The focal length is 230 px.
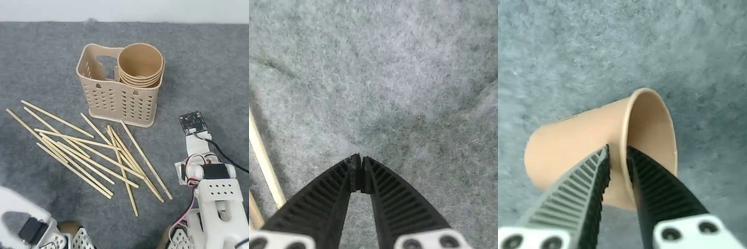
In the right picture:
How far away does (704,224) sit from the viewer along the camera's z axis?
0.251 feet

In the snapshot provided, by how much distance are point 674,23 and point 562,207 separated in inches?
5.60

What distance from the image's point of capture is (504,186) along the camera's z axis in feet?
0.663

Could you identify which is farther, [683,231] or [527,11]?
[527,11]

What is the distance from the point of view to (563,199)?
3.62 inches

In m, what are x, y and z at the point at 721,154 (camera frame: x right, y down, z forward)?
(0.076, 0.023, 0.175)

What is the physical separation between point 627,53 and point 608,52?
0.014 metres

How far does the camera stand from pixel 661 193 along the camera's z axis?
9.4 centimetres

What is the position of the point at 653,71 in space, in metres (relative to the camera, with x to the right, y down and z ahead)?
(0.023, -0.039, 0.173)

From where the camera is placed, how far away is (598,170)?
0.109 metres

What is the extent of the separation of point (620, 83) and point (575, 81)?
34mm

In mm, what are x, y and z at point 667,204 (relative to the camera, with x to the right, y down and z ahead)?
(17, 31, 89)

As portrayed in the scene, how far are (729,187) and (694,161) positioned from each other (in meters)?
0.034

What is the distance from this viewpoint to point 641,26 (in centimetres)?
16.9

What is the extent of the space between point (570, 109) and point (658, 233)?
0.132m

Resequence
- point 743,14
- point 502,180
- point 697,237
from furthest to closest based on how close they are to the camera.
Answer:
point 502,180 → point 743,14 → point 697,237

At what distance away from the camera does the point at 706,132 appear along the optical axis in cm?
17.4

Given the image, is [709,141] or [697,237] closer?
[697,237]

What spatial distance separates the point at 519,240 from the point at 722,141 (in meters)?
0.148

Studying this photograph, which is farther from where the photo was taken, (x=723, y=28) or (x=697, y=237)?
(x=723, y=28)

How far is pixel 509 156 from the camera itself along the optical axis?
197 millimetres

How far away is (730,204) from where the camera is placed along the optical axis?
0.588ft

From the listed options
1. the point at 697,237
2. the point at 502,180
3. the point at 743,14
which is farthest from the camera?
the point at 502,180
